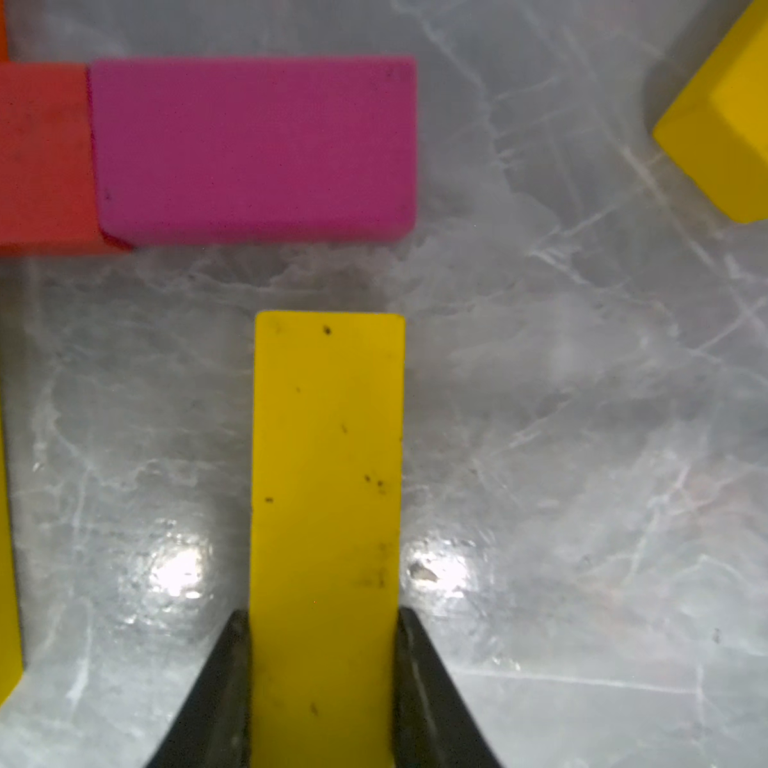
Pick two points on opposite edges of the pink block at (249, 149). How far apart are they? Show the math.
Physical size ≈ 6.1 cm
Edges: (93, 153), (416, 146)
Size in the image = √((416 - 93)² + (153 - 146)²) = 323 px
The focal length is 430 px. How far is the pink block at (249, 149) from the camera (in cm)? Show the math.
Distance from the camera = focal length × physical size / size in the image = 430 × 6.1 / 323 = 8.1 cm
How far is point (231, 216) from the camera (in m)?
0.082
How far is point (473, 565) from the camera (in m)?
0.106
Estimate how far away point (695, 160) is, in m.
0.091
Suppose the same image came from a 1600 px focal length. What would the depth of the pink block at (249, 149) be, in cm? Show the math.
Distance from the camera = focal length × physical size / size in the image = 1600 × 6.1 / 323 = 30.2 cm
